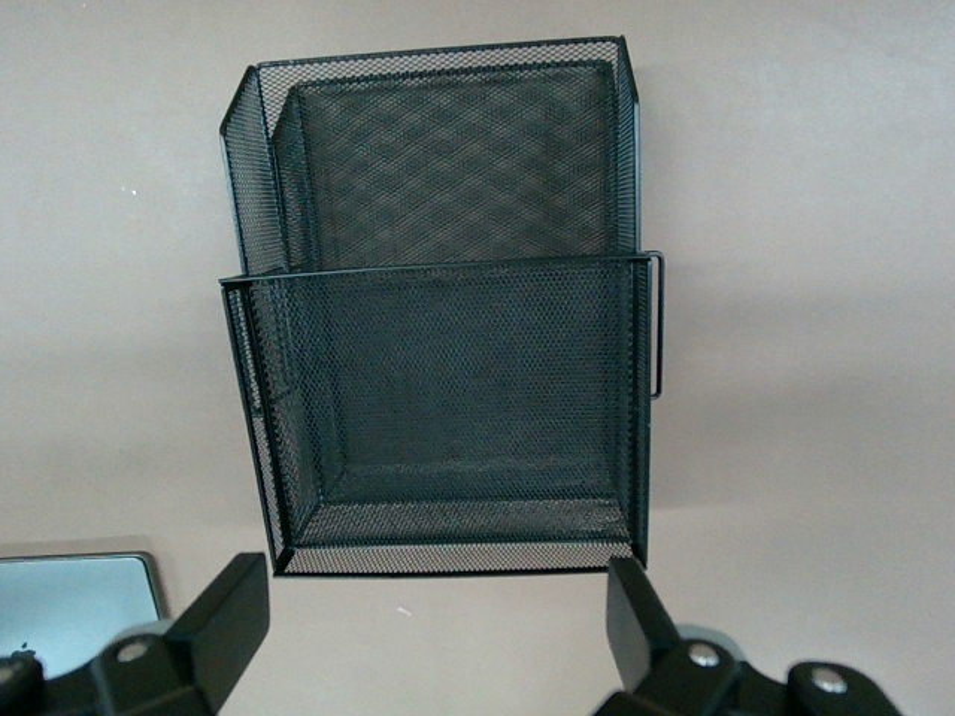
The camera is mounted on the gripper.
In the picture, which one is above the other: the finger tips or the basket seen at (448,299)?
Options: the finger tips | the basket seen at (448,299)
the basket seen at (448,299)
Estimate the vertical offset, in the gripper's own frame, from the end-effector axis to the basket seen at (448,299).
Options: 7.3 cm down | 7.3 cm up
7.3 cm up
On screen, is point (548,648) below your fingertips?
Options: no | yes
yes
